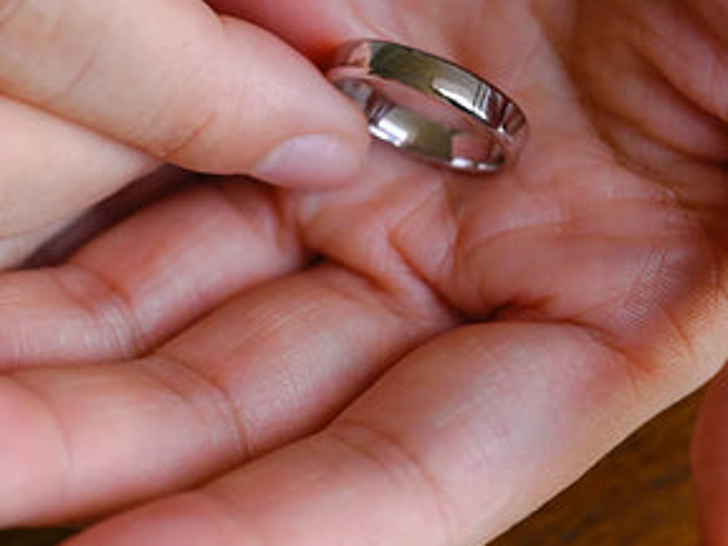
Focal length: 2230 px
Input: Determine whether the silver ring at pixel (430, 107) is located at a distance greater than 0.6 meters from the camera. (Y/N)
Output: N
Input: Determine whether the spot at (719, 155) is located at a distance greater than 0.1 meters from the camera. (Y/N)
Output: Y
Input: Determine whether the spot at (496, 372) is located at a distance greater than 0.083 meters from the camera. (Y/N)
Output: Y
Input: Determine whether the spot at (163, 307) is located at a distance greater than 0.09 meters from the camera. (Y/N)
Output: Y
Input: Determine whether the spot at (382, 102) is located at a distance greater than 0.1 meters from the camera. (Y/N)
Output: Y
